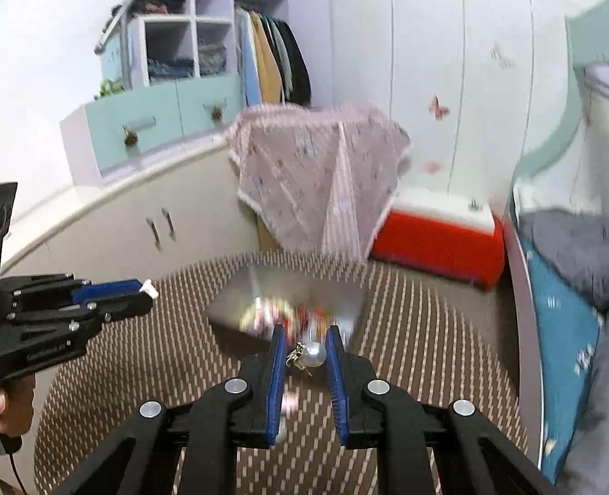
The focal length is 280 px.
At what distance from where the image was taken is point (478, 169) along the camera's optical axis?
4.308 feet

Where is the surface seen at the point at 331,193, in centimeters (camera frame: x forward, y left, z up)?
(96.6, -9.5, 19.0)

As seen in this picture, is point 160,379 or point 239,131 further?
point 239,131

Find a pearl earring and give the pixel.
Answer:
(314, 353)

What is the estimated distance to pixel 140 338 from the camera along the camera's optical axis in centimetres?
30.7

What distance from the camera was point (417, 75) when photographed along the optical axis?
121.8 centimetres

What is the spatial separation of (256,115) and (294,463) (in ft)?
3.911

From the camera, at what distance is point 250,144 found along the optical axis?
107.8 cm

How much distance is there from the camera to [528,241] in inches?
37.17

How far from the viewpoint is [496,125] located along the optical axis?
113.4 centimetres

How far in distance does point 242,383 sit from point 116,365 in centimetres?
30.9

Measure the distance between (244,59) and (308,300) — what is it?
1.214 meters

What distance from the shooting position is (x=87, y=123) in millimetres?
603

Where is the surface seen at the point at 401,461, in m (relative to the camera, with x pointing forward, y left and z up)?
(0.043, -0.021, -0.044)

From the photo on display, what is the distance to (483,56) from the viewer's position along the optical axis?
97.1cm

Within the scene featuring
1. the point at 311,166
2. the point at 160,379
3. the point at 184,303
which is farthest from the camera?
the point at 311,166

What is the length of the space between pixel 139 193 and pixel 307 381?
786 mm

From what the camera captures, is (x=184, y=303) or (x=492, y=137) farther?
(x=492, y=137)
